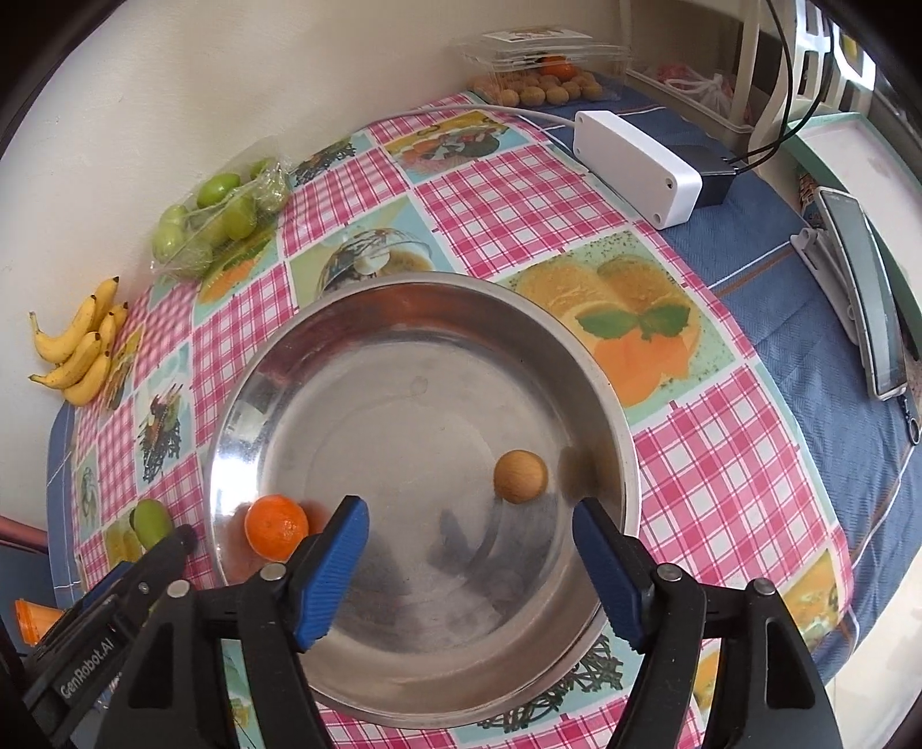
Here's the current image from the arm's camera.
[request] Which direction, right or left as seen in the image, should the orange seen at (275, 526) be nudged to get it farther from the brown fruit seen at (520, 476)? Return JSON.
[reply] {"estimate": "left"}
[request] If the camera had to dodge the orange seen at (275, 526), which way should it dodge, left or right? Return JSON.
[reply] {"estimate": "right"}
